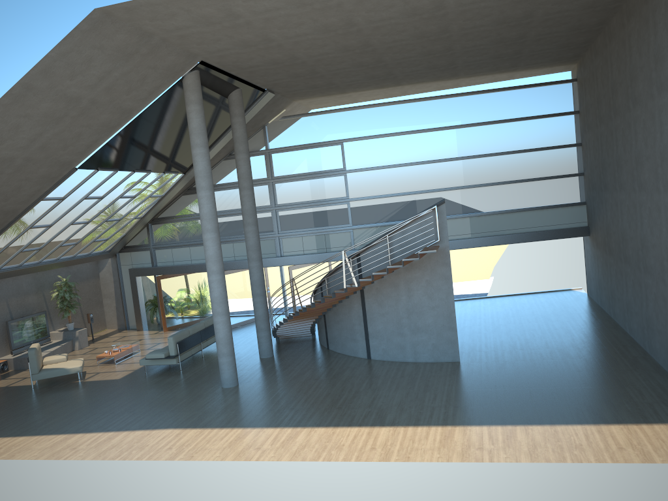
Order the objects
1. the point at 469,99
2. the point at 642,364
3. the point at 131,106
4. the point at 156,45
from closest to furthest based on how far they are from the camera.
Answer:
the point at 156,45, the point at 642,364, the point at 131,106, the point at 469,99

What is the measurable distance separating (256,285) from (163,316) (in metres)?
6.69

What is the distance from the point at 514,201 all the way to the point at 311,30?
949 centimetres

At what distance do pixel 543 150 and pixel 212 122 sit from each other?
32.2ft

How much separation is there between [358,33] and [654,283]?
758 cm

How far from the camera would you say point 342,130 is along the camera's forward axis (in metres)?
18.2

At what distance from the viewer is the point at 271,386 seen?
41.3 ft

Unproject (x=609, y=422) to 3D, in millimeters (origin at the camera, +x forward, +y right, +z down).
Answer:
(8897, 4239, 2643)

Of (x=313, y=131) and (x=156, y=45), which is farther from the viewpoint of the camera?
(x=313, y=131)

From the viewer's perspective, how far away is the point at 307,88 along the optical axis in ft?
53.8

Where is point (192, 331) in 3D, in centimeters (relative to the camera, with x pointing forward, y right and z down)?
(1555, -380, 217)

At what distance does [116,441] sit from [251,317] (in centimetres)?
995

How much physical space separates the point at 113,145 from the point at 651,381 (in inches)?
476

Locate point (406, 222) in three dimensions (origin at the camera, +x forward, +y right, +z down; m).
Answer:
(11.58, 1.44, -0.55)

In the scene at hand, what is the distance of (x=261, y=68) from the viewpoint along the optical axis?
44.6ft

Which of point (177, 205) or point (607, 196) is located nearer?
point (607, 196)

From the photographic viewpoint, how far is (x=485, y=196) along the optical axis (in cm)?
1793

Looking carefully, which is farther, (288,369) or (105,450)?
(288,369)

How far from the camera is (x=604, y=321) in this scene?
15.0 meters

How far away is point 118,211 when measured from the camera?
17491 mm

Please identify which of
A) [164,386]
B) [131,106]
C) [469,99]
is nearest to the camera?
[131,106]

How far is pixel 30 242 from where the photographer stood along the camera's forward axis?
15.5m

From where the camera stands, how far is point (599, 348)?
12.8 meters
